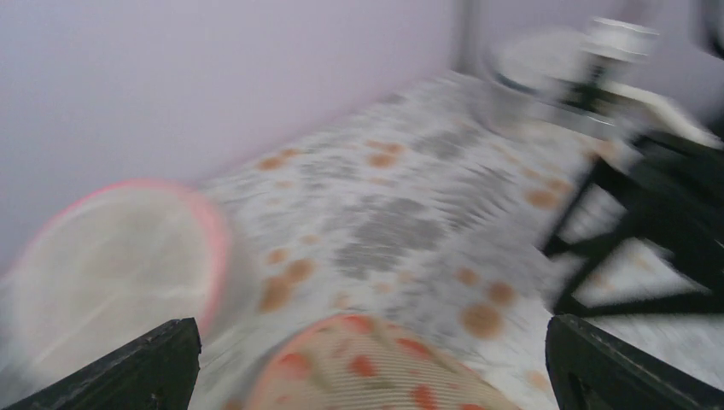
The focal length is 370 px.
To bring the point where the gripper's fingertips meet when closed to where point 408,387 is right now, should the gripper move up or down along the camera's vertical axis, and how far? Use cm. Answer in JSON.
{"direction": "down", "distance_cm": 9.8}

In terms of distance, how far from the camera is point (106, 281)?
0.957 ft

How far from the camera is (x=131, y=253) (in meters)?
0.30

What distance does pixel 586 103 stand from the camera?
0.643ft

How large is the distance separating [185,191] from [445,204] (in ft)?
1.04

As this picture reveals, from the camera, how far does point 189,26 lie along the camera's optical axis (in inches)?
18.23

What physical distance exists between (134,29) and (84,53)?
0.197 ft

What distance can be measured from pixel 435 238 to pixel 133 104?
41.5 cm

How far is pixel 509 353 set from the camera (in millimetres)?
331

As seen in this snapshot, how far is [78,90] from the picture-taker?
421 mm

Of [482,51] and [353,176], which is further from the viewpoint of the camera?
[482,51]

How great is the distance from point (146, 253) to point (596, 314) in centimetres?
31.4

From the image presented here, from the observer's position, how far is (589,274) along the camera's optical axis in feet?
0.58

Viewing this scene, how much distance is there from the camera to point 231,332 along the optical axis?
1.172 ft

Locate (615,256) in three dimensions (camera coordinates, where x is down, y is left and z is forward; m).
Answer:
(0.024, -0.116, 0.169)

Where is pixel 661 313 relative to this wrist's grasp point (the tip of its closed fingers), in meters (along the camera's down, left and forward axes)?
(0.016, -0.135, 0.073)

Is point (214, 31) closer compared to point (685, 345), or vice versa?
point (685, 345)

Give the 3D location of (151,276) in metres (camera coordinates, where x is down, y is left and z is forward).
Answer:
(0.057, 0.168, 0.291)

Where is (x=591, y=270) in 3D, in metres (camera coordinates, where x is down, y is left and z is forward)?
(0.032, -0.110, 0.177)

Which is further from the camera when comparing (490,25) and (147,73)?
(490,25)

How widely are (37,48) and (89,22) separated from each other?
0.06 metres

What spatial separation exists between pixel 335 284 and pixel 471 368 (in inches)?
6.33

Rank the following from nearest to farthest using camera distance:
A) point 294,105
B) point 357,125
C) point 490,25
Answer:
point 294,105 → point 357,125 → point 490,25

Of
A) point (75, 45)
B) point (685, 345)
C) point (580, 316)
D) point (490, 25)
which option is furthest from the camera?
point (490, 25)

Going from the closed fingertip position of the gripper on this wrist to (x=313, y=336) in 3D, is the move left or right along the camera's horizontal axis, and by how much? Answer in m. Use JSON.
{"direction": "left", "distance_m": 0.044}

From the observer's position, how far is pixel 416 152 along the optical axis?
1.971 feet

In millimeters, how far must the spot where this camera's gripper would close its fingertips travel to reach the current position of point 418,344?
238
